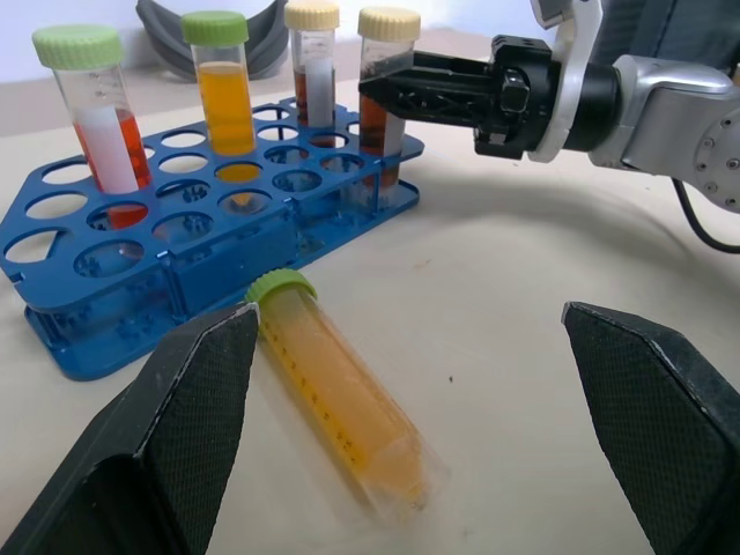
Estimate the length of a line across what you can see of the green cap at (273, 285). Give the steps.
True span ~ 2.8 cm
Edges: (249, 288), (308, 282)
Span in pixels = sqrt((308 - 249)**2 + (288 - 282)**2) = 59 px
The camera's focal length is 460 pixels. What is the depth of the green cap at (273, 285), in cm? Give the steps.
Distance = focal length * true span / span in pixels = 460 * 2.8 / 59 = 21.8 cm
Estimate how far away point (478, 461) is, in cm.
17.1
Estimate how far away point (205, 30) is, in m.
0.240
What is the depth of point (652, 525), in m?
0.071
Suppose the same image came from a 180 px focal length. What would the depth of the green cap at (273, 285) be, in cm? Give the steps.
Distance = focal length * true span / span in pixels = 180 * 2.8 / 59 = 8.5 cm
